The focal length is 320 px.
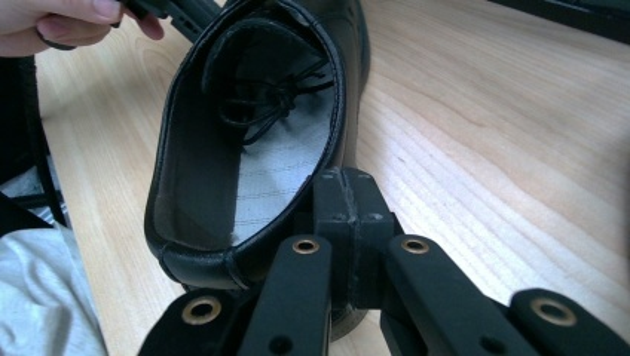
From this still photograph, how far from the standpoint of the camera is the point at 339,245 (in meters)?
0.079

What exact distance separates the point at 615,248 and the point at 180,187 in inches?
8.29

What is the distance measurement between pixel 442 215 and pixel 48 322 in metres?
0.250

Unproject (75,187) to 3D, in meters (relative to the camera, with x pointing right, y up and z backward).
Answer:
(-0.199, -0.008, -0.267)

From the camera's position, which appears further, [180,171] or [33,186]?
[33,186]

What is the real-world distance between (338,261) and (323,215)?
0.012 m

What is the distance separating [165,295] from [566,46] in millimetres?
289

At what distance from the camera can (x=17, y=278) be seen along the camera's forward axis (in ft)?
0.745

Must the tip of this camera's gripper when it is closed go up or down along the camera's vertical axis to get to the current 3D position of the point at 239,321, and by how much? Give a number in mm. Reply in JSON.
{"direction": "down", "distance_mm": 19}

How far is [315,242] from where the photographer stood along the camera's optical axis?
74 millimetres

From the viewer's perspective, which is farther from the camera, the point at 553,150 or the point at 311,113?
the point at 311,113

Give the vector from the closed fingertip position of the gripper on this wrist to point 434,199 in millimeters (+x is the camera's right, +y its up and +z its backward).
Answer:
(57, -5, -65)

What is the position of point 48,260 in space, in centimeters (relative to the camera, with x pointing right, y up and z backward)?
(-20.2, -6.3, -24.4)

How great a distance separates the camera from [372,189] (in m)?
0.095

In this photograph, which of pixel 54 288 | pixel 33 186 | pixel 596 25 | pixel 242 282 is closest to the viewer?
pixel 242 282

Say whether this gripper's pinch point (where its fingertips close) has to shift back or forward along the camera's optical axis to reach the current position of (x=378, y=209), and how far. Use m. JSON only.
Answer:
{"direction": "back", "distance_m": 0.029}

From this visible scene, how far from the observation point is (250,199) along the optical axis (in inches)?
8.22

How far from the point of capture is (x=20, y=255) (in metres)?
0.254

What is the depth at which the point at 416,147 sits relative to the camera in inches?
7.64

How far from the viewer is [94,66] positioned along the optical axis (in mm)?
342

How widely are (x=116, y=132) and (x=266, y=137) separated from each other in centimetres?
15.1

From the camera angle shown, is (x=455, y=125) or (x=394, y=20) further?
(x=394, y=20)

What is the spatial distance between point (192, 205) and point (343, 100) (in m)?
0.103

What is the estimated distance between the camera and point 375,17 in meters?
0.254

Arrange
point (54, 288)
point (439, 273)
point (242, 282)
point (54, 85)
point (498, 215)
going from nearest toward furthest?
point (439, 273)
point (242, 282)
point (498, 215)
point (54, 288)
point (54, 85)

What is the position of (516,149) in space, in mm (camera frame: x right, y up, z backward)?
(111, 16, -177)

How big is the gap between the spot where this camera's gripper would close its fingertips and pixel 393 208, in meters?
0.078
